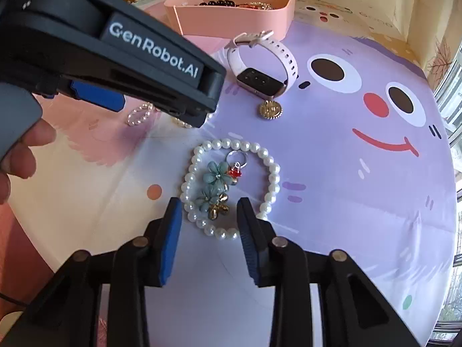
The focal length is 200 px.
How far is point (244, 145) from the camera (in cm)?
15.5
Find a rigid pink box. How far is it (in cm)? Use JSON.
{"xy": [211, 21], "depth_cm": 22.5}
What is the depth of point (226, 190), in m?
0.143
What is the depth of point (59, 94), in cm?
26.0
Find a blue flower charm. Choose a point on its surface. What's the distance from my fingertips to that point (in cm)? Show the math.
Where the fingertips would meet: pixel (210, 206), depth ~ 12.9 cm
Blue flower charm: pixel (218, 176), depth ~ 14.7 cm
Forward = object depth - fingertip depth = 14.7 - 12.9 = 1.8 cm
Right of the fingertips ~ 0.6 cm
Down from the fingertips ~ -1.7 cm
Straight-line distance = sqrt(forward**2 + right**2 + down**2) = sqrt(1.8**2 + 0.6**2 + (-1.7)**2) = 2.5 cm
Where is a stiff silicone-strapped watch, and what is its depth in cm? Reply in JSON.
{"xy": [266, 87], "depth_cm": 17.4}
